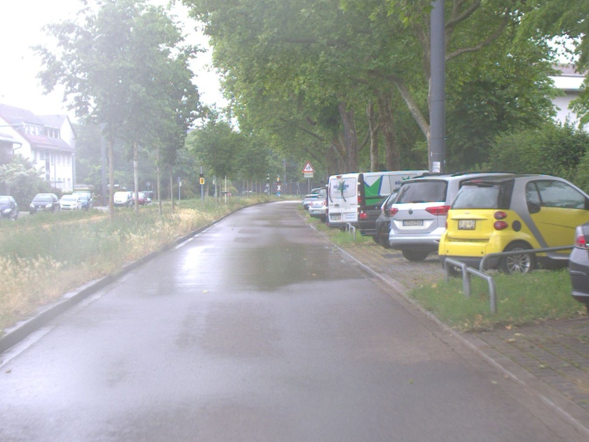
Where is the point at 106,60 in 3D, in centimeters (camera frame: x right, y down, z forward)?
(-413, -350, 3276)

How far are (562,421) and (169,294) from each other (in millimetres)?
11107

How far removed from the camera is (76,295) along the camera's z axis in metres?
19.0

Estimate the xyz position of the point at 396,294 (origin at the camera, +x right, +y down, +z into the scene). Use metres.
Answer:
(1.37, 0.98, 20.18)

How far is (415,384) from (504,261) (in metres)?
10.4

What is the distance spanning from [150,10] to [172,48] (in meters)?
7.09

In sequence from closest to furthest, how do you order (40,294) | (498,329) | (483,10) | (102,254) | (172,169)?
(498,329) < (40,294) < (102,254) < (483,10) < (172,169)

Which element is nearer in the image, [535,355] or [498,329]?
[535,355]

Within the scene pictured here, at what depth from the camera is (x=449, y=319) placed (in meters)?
15.9

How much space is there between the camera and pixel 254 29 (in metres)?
47.1

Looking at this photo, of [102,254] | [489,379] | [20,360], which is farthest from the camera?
[102,254]

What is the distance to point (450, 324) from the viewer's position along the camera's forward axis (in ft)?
52.4

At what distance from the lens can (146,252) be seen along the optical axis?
95.7 feet

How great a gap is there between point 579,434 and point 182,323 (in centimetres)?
773

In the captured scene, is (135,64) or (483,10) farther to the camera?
(483,10)

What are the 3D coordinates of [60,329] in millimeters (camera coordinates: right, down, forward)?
(-2419, 1116, 15464)

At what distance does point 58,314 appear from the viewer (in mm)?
16465

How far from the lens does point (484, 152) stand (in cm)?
6727

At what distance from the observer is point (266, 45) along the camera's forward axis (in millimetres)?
48271

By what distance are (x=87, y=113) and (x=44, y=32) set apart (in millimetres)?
2160

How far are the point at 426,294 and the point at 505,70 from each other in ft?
134

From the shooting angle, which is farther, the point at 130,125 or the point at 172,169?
the point at 172,169

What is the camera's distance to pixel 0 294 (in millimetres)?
17292
